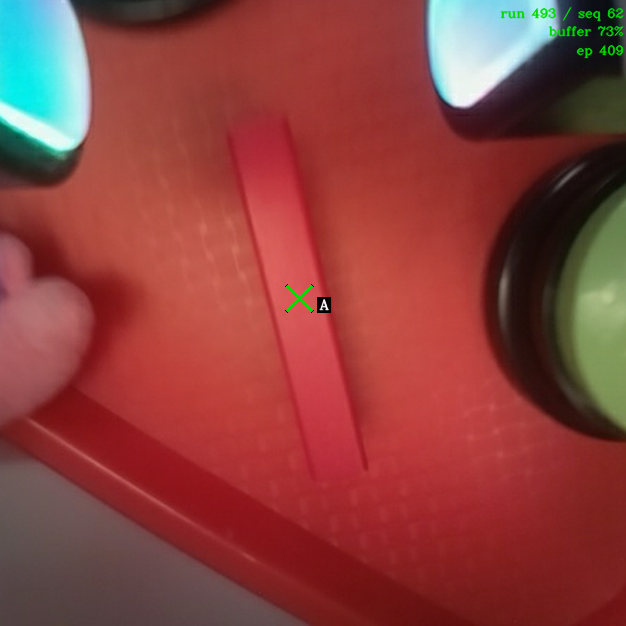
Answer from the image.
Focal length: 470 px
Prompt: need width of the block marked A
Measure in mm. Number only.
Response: 13

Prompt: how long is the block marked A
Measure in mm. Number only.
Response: 88

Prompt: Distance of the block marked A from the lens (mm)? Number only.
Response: 111

